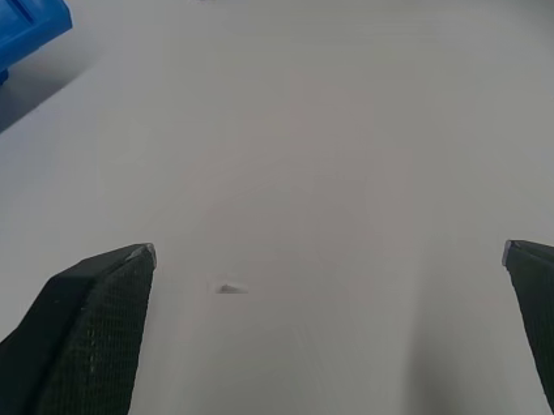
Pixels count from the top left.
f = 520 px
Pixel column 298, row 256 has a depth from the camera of 16 centimeters.
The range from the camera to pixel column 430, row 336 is 14 centimeters.
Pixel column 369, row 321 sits 14 centimeters from the camera.
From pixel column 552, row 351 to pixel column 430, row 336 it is 6 centimeters.
